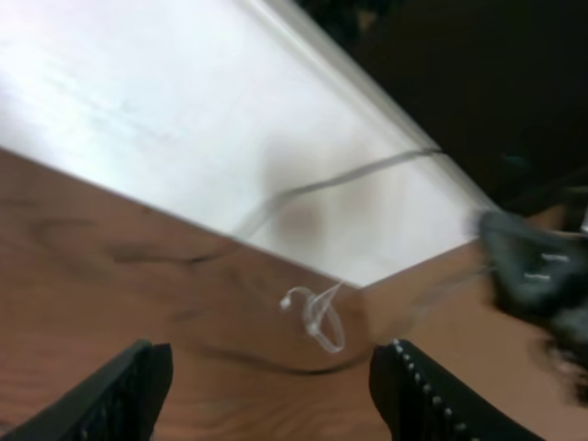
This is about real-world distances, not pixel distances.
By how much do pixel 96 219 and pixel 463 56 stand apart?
0.599 meters

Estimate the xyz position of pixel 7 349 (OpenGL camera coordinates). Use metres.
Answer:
(-0.310, -0.140, -0.411)

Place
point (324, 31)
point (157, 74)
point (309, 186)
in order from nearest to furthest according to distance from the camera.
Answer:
point (157, 74) → point (324, 31) → point (309, 186)

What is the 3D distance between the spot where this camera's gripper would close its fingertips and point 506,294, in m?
0.283

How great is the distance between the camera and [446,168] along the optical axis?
74.2cm

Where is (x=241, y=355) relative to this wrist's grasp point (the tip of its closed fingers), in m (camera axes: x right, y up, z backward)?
(-0.082, -0.193, -0.567)

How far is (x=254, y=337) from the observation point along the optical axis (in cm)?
70.4

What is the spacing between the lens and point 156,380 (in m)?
0.093

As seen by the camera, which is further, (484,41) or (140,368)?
(484,41)

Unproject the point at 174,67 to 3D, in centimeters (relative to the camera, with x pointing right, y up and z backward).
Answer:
(-13.8, 17.6, -45.1)

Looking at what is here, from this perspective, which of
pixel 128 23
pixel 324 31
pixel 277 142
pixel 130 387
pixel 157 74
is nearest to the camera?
pixel 130 387

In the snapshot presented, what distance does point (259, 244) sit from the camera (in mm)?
816

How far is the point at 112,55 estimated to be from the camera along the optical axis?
16.75 inches

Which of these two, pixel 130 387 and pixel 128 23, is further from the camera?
pixel 128 23

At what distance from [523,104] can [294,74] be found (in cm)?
46.5

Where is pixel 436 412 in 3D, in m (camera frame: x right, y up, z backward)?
(0.024, -0.033, -0.068)

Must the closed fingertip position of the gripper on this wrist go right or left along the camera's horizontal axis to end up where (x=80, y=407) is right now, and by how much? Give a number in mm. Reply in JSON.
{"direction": "left", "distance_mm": 28}

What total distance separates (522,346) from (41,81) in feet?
3.054

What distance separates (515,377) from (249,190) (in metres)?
0.642

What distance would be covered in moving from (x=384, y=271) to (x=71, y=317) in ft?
2.445

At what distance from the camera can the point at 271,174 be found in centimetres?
63.9

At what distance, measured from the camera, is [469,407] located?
0.211ft

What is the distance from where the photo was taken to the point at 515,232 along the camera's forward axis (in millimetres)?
317

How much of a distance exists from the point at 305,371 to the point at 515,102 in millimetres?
618

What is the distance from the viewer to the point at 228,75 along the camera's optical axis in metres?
0.473

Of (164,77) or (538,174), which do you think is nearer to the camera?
(164,77)

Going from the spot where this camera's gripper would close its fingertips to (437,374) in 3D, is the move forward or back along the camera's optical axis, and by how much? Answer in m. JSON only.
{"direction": "back", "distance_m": 0.019}
